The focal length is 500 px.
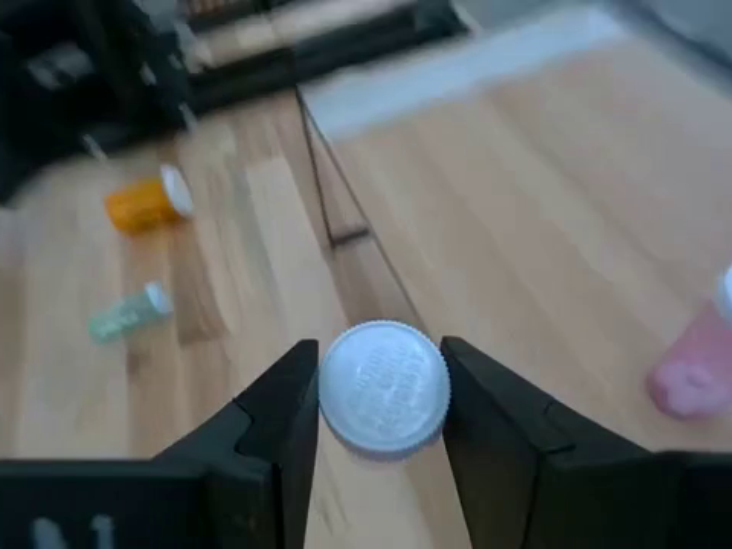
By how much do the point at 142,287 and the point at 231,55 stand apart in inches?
12.85

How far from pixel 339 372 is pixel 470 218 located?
15.2 cm

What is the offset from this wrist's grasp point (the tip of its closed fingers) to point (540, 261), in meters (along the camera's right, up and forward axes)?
(0.072, 0.025, 0.106)

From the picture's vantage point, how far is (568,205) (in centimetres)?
23.2

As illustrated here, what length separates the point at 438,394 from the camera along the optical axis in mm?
95

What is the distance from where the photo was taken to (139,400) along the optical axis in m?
0.353

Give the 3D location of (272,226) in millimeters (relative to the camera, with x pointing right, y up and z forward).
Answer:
(-85, 43, 441)

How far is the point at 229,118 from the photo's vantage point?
21.25 inches

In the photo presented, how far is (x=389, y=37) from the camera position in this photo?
0.572 metres

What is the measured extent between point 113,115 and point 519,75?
22.1 centimetres

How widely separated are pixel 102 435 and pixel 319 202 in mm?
259

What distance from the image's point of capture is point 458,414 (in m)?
0.091

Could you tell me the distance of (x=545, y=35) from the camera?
0.308m

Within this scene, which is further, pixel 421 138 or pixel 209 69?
pixel 209 69

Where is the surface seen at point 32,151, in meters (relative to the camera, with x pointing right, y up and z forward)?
(-0.138, 0.051, 0.193)

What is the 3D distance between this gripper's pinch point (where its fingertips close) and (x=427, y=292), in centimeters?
10.6

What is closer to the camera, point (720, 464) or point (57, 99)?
point (720, 464)

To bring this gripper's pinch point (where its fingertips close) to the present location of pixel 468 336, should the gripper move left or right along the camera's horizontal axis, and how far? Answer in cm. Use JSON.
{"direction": "right", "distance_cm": 3.8}

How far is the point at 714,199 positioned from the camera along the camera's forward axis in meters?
0.226

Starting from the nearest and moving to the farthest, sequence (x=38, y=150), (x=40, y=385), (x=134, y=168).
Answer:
(x=38, y=150), (x=40, y=385), (x=134, y=168)

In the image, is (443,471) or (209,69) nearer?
(443,471)

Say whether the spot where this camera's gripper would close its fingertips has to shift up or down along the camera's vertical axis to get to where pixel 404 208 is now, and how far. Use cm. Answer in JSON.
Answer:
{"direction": "up", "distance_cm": 5.1}

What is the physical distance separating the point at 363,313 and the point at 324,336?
0.035m

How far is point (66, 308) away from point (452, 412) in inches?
16.44

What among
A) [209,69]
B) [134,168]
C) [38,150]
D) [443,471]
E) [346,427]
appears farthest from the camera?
[209,69]

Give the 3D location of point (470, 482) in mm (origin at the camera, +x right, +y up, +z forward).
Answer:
(18, -36, 86)

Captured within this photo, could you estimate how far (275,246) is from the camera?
426 millimetres
